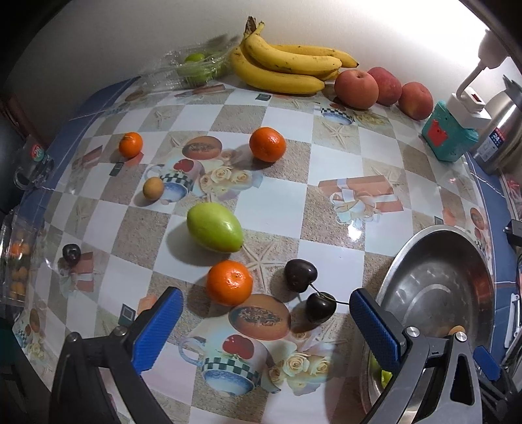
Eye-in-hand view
How wide is the orange at pixel [229, 280] from the gripper's point of view, in millimetres? Number only.
Answer:
35
Measure the green fruit at pixel [214, 227] for me, longest side. Measure in millimetres. Number only.
Answer:
53
What's the actual width across the green fruit at pixel [214, 227], in millimetres? Number only.
Answer:
36
